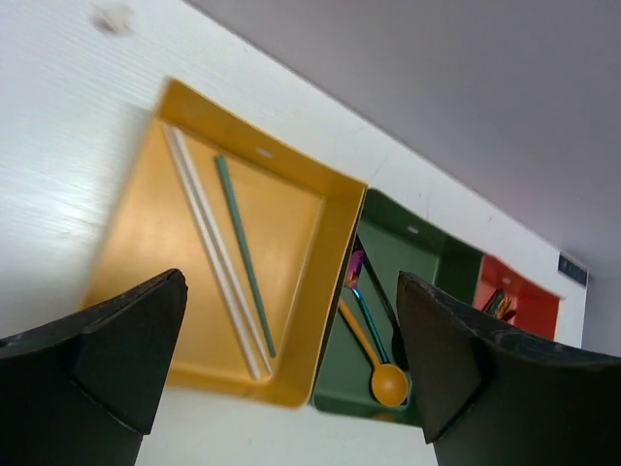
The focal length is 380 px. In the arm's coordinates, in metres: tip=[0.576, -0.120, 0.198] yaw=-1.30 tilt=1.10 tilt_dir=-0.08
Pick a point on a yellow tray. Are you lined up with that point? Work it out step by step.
Yellow tray: at (298, 204)
Spot straight below the gripper: (165, 277)
Gap right in the image ≈ 0.121 m
Gap up in the image ≈ 0.071 m
Image right, in the arm's axes = (cos(yaw), sin(yaw)) = (cos(-1.30), sin(-1.30)) = (0.267, -0.964)
Image up, in the arm's axes = (-sin(yaw), cos(yaw)) = (0.964, 0.267)
Move = gap right × image right + gap up × image up = 0.121 × (0.267, -0.964) + 0.071 × (0.964, 0.267) = (0.101, -0.098) m
Target = tip + move = (0.576, -0.120) + (0.101, -0.098) = (0.677, -0.218) m
Distance to move = √(0.101² + (-0.098)²) = 0.141 m
Lined up (within 0.02 m)? 0.141 ≥ 0.02, so no
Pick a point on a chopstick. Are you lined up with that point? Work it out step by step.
Chopstick: at (204, 214)
Spot straight below the gripper: (165, 277)
Gap right in the image ≈ 0.029 m
Gap up in the image ≈ 0.053 m
Image right, in the arm's axes = (cos(yaw), sin(yaw)) = (cos(-1.30), sin(-1.30)) = (0.267, -0.964)
Image up, in the arm's axes = (-sin(yaw), cos(yaw)) = (0.964, 0.267)
Move = gap right × image right + gap up × image up = 0.029 × (0.267, -0.964) + 0.053 × (0.964, 0.267) = (0.059, -0.014) m
Target = tip + move = (0.576, -0.120) + (0.059, -0.014) = (0.635, -0.134) m
Distance to move = √(0.059² + (-0.014)²) = 0.061 m
Lined up (within 0.02 m)? 0.061 ≥ 0.02, so no
